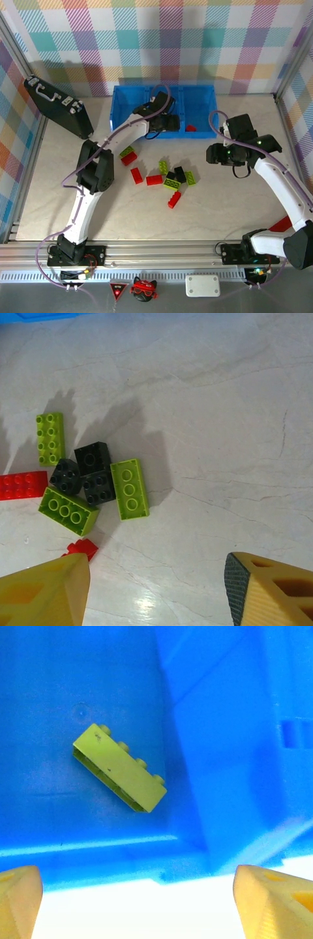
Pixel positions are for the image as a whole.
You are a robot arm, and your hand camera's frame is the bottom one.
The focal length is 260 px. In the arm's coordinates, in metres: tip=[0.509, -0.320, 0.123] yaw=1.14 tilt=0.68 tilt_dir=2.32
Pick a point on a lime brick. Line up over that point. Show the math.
Lime brick: pixel (120, 769)
Spot straight below the gripper: (113, 864)
Offset right in the image ≈ 0.008 m
Offset up in the image ≈ 0.054 m
Image right, in the arm's axes = (cos(yaw), sin(yaw)) = (cos(1.14), sin(1.14)) = (0.418, 0.909)
Image up, in the arm's axes = (-sin(yaw), cos(yaw)) = (-0.909, 0.418)
Move = offset right · image right + offset up · image up = 0.008 · (0.418, 0.909) + 0.054 · (-0.909, 0.418) = (-0.046, 0.030) m
Goal = tip + move = (0.509, -0.320) + (-0.046, 0.030) = (0.463, -0.290) m
Distance to move = √((-0.046)² + 0.030²) = 0.055 m
Lined up already (within 0.02 m)? 0.055 ≥ 0.02, so no
